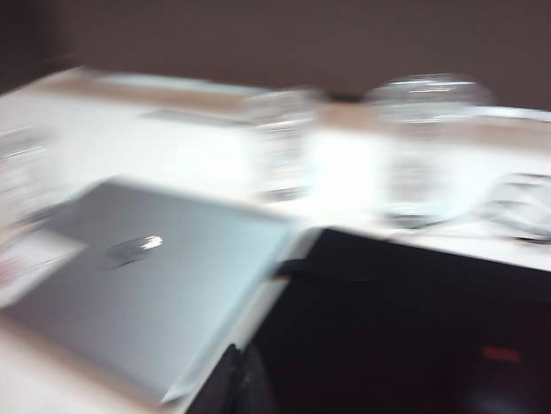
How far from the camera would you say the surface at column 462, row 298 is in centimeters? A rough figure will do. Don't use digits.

thirty-seven centimetres

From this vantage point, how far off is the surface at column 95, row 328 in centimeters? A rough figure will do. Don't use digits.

thirty-seven centimetres

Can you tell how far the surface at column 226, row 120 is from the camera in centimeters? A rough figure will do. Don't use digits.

seventy-six centimetres

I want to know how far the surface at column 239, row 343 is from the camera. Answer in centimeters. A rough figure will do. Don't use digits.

thirty-six centimetres

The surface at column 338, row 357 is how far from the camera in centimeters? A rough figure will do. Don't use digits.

thirty-three centimetres

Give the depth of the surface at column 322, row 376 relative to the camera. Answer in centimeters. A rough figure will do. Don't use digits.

thirty-two centimetres

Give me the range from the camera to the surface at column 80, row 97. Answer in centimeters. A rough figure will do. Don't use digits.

ninety-six centimetres

